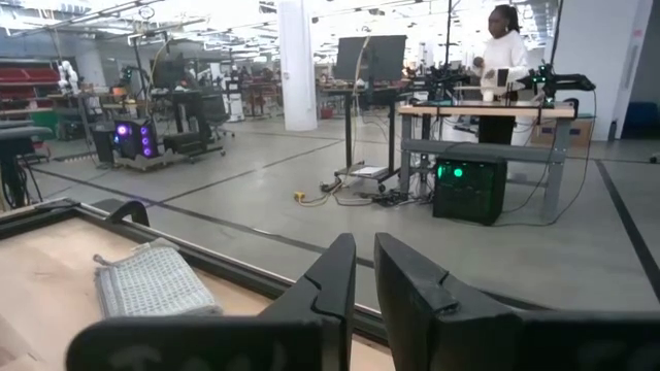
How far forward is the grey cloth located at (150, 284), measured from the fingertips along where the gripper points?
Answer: approximately 0.232 metres
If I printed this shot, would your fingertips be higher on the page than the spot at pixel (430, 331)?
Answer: yes
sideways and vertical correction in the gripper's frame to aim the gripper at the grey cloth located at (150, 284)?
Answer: 0.226 metres to the left / 0.191 metres down
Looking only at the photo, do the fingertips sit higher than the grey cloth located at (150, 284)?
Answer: yes
